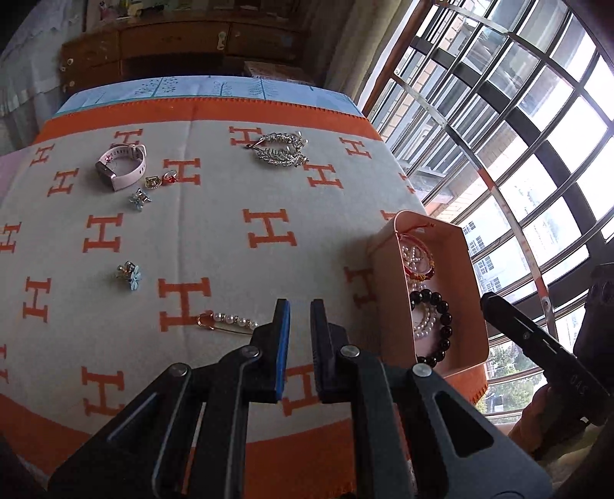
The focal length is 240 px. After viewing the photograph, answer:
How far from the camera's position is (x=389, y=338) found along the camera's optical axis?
19.4cm

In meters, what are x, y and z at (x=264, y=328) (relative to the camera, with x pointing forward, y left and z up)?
(0.094, 0.015, -0.037)

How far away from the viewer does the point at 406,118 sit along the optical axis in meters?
0.773

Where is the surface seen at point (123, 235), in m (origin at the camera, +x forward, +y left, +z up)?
(0.180, 0.170, 0.005)

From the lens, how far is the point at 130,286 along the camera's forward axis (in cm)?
15.7

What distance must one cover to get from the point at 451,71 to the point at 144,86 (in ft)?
2.694

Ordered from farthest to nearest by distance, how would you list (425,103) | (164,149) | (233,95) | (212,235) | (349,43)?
(425,103)
(349,43)
(233,95)
(164,149)
(212,235)

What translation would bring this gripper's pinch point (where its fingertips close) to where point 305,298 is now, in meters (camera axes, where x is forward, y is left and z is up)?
(0.078, -0.004, -0.018)

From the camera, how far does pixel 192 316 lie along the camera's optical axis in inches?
6.67

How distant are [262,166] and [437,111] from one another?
64.1 centimetres

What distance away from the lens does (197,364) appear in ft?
0.497

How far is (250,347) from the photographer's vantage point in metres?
0.080

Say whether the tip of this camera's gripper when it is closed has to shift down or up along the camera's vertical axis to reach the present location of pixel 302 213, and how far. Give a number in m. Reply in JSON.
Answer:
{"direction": "up", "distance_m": 0.064}

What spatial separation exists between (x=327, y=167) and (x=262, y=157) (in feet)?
0.298

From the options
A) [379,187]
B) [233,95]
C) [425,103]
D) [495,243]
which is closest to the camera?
[379,187]

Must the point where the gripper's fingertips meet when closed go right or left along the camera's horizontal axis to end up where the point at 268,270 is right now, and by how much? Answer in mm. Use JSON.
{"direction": "left", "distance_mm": 29}

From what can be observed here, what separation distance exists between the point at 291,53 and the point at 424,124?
670 millimetres

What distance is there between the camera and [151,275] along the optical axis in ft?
0.568

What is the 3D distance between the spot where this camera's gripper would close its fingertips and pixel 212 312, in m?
0.089

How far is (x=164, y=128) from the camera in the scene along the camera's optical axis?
26.4 cm

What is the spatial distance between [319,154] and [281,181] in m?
0.090

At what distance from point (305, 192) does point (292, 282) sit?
0.114 m

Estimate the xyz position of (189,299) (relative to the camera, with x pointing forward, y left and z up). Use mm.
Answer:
(175, 92, -49)

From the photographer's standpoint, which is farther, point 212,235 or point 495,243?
point 495,243

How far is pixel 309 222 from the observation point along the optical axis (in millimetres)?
254

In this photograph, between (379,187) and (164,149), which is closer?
(164,149)

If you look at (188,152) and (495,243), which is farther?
(495,243)
